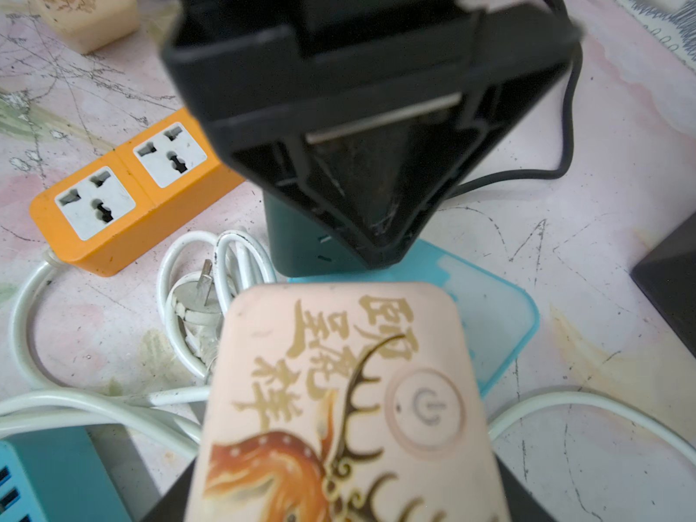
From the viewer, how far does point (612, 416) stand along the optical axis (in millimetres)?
208

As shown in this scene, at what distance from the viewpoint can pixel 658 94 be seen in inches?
11.74

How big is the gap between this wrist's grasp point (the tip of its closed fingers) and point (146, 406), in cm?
12.2

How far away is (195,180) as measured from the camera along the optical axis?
17.9 centimetres

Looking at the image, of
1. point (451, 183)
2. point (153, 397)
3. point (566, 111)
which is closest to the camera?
point (451, 183)

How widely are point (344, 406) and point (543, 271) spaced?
0.756 feet

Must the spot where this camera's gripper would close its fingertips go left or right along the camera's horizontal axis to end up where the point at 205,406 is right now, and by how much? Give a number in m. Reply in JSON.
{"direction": "left", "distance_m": 0.084}

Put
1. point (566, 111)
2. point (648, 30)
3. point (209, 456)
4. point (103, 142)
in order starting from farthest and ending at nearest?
point (648, 30)
point (566, 111)
point (103, 142)
point (209, 456)

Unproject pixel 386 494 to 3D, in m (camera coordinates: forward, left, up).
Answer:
(0.050, -0.006, -0.037)

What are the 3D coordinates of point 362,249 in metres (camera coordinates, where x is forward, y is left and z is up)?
(0.103, -0.005, 0.004)

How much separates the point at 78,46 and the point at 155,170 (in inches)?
4.81

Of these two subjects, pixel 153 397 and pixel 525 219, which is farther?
pixel 525 219

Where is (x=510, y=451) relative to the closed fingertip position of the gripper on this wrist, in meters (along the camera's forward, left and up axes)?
(0.097, -0.106, -0.065)

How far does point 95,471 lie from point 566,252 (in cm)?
33.3

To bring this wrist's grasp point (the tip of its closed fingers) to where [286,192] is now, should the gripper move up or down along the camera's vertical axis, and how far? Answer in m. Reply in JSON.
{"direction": "up", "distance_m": 0.063}

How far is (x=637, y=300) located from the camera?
0.234 meters

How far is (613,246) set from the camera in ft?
0.799

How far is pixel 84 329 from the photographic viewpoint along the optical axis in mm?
176

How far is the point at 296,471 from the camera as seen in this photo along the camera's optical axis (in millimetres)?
51

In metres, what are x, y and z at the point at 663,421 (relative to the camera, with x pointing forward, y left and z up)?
(0.212, -0.220, -0.105)

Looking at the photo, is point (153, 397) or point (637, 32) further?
point (637, 32)

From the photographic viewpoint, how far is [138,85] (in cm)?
22.3

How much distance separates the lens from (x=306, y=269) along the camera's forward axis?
0.387 feet

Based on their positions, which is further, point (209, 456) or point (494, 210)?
point (494, 210)

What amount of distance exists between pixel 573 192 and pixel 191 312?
304mm

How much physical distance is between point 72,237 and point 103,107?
4.50 inches

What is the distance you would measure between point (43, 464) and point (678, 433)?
379mm
